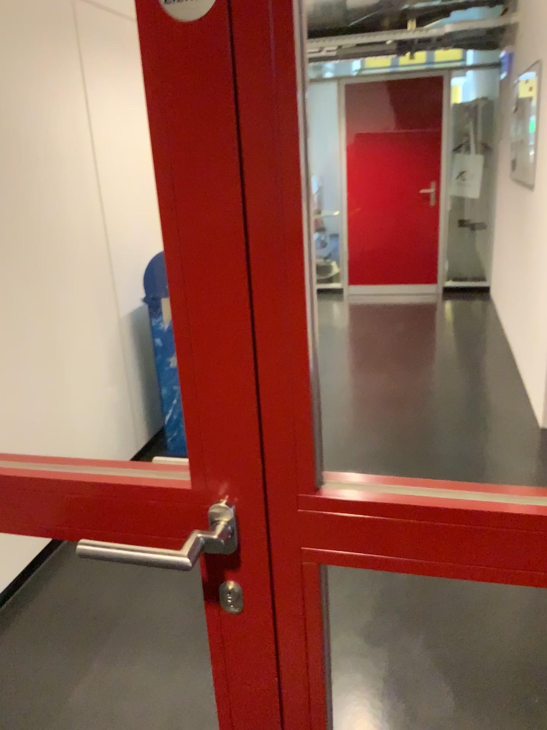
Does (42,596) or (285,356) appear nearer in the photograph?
(285,356)

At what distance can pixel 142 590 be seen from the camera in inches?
87.6

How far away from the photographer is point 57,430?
2.48 metres

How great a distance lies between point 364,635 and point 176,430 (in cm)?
162

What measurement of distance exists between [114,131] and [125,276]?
676mm

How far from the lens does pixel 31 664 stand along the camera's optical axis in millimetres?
1922

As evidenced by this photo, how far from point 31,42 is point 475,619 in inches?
101

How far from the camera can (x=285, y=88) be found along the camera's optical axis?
561 millimetres

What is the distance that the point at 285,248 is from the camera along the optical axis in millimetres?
602

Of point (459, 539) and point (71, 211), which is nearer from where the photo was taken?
point (459, 539)

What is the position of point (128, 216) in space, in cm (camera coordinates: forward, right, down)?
(300, -72, -72)

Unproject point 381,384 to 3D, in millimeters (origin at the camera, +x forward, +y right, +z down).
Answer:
(1565, 274, 57)

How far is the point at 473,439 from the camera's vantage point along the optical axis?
1.52m

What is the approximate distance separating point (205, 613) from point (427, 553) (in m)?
0.31

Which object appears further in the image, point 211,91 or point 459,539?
point 459,539

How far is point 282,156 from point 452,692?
1692mm

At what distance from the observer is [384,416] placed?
1582 mm

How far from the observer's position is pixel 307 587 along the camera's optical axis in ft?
2.39

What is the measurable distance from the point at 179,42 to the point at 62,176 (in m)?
2.11

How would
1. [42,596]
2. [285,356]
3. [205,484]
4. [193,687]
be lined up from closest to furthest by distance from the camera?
[285,356] < [205,484] < [193,687] < [42,596]

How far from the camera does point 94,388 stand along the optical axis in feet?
9.02

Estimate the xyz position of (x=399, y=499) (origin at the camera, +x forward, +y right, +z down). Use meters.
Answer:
(0.69, 0.14, 0.15)

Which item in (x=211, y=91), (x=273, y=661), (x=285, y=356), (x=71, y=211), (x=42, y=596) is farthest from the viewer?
(x=71, y=211)
